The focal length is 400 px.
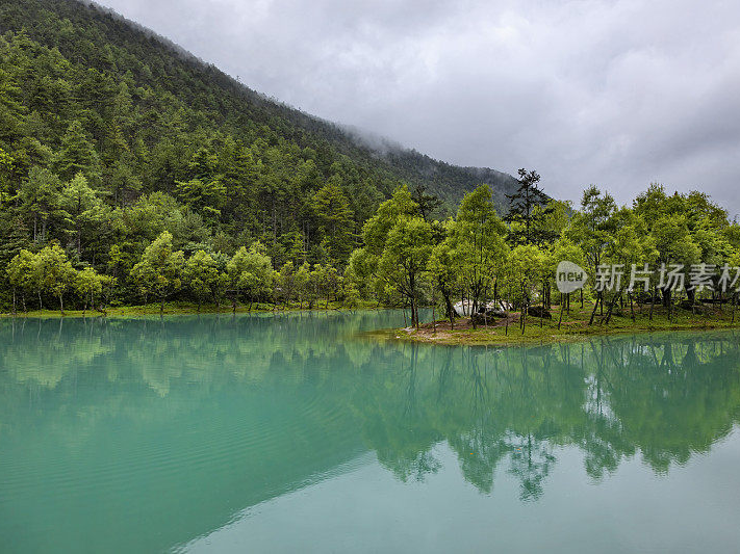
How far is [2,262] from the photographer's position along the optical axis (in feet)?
151

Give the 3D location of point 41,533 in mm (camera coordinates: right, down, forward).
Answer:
(-5318, 4158, 6547)

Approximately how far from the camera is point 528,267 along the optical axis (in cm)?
3245

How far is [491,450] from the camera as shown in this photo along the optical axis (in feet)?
34.8

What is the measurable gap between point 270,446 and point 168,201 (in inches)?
2934

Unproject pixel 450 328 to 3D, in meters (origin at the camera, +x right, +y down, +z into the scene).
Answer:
(7.05, 4.57, 35.49)

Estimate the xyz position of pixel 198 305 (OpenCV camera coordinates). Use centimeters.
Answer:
(-2611, 428, 6154)

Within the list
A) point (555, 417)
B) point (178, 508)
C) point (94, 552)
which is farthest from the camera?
point (555, 417)

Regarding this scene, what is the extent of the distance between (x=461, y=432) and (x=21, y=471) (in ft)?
35.3

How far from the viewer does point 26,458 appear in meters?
9.47

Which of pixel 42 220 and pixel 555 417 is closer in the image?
pixel 555 417

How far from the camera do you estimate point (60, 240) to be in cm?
5641

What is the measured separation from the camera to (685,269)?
124 ft

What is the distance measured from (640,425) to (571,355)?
13.4 meters

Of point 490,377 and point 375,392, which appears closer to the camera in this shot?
point 375,392

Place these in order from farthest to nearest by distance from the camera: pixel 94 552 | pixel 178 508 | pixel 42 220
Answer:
pixel 42 220 > pixel 178 508 > pixel 94 552

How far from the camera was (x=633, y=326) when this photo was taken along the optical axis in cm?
3612

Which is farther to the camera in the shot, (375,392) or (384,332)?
(384,332)

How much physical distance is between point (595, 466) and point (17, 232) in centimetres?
6305

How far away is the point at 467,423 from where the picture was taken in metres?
12.9

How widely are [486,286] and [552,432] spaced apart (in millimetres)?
22440

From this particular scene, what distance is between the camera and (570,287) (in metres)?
36.1

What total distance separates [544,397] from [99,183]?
7724 centimetres
